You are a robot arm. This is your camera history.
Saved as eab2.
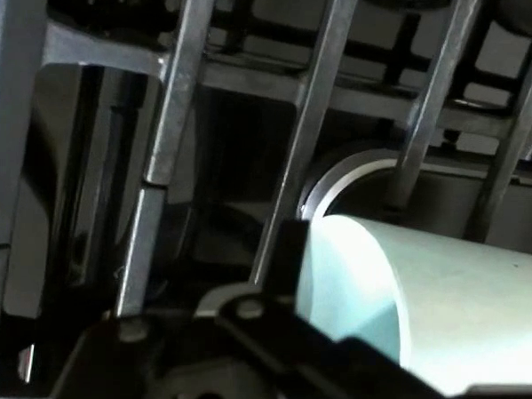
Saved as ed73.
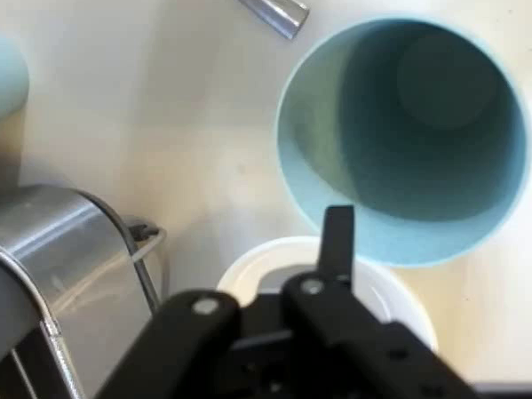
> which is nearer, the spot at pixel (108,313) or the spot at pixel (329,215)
the spot at pixel (329,215)
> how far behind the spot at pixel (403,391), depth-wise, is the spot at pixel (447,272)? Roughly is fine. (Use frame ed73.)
284 mm
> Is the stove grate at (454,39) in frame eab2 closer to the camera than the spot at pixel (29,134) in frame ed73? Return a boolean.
true
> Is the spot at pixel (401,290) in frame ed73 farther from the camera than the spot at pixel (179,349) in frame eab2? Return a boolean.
true
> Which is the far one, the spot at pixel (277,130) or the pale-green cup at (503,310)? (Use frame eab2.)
the spot at pixel (277,130)
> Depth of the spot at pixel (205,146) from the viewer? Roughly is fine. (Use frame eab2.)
266 mm
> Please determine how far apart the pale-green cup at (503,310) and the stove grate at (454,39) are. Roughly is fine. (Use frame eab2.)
105 mm
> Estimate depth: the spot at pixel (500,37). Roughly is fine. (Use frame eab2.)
288 mm
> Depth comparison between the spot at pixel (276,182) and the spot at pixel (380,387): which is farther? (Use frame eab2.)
the spot at pixel (276,182)
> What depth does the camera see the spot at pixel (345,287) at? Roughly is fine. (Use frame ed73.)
124 mm
